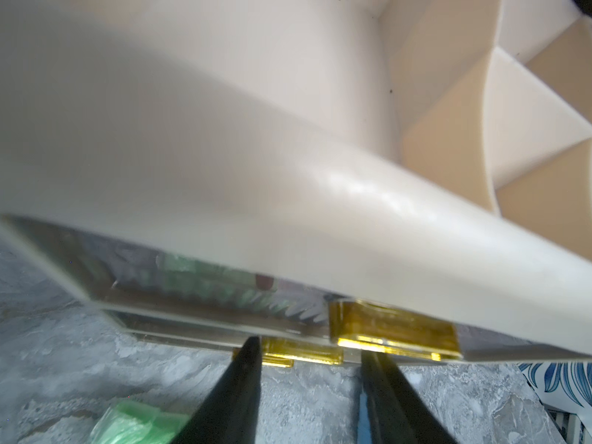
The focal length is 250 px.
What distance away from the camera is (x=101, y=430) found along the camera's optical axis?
0.17m

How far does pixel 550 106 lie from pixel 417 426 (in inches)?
3.47

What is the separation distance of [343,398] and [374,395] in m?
0.22

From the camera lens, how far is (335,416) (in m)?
0.26

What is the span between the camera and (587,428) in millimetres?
401

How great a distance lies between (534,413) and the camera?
0.37 meters

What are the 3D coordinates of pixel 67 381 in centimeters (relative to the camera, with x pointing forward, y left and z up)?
(19.8, 16.6, -10.9)

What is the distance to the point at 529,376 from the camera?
45.0cm

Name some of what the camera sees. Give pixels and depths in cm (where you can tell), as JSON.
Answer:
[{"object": "green roll", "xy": [132, 422], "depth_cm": 17.6}, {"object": "amber handles", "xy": [390, 333]}]

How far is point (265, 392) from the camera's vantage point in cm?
24.3

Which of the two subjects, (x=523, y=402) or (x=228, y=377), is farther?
(x=523, y=402)

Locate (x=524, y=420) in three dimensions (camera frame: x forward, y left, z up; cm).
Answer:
(35.3, -33.6, -27.3)

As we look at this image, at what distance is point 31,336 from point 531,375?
0.71 m

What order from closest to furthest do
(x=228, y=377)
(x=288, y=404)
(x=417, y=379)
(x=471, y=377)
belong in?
(x=228, y=377), (x=288, y=404), (x=417, y=379), (x=471, y=377)

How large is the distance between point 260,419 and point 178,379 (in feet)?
0.26

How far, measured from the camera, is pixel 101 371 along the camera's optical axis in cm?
20.7

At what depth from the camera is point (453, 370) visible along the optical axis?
1.114ft
